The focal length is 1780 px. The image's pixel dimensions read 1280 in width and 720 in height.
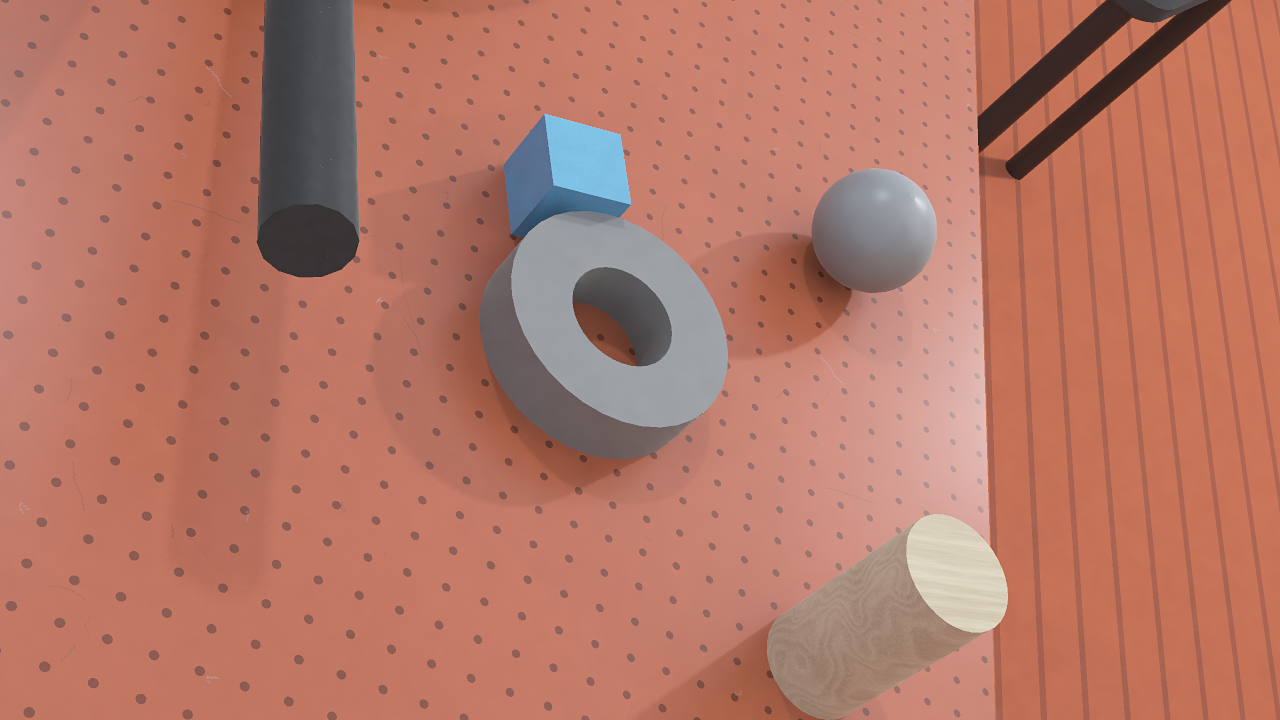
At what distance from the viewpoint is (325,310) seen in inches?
18.24

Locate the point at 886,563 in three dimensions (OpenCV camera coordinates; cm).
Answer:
(6.2, 5.1, 44.8)

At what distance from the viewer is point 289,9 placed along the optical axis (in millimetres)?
428

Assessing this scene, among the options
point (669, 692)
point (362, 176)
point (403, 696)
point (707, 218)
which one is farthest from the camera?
point (707, 218)

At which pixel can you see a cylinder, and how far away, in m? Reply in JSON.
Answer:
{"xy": [887, 617], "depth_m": 0.446}

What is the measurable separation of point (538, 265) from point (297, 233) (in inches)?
4.35

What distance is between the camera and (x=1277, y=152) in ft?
8.32

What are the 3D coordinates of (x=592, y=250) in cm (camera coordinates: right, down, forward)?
(-1.3, -3.1, 49.9)

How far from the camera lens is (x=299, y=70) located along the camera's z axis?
411 millimetres

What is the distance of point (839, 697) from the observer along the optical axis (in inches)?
18.54

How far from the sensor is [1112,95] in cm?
203.0

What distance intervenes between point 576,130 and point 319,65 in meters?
0.11

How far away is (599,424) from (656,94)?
0.487 ft

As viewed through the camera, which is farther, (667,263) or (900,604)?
(667,263)

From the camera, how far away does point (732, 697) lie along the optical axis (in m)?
0.47

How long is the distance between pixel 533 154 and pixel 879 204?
0.372 feet

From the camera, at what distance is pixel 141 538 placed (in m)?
0.40
